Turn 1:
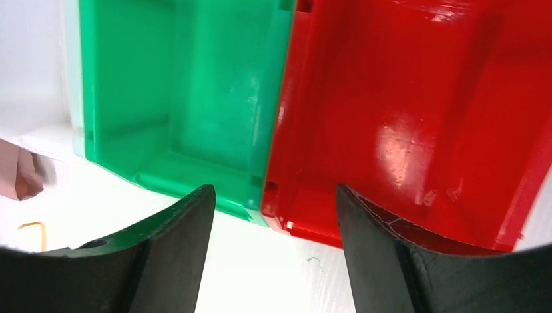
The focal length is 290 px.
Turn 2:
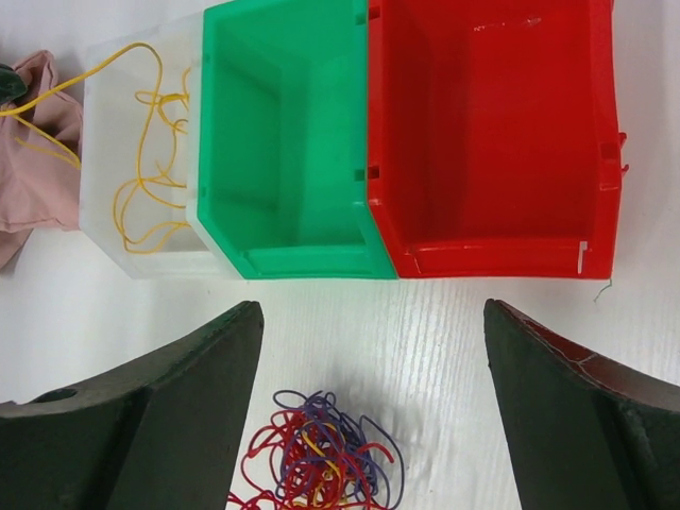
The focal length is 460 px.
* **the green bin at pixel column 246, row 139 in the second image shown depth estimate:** 33.1cm.
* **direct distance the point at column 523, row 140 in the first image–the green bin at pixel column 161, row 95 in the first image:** 22.9cm.
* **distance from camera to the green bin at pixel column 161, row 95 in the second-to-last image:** 22.6cm.
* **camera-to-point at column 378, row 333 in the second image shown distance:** 32.3cm.
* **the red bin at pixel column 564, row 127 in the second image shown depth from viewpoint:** 27.0cm.
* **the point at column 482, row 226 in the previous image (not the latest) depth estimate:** 14.8cm.
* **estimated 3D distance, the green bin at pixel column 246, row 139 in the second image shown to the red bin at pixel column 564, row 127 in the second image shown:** 21.2cm.
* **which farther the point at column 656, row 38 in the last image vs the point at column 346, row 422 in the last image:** The point at column 346, row 422 in the last image.
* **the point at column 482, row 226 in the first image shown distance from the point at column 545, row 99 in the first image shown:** 6.7cm.
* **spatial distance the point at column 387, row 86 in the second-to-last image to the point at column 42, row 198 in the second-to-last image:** 37.8cm.
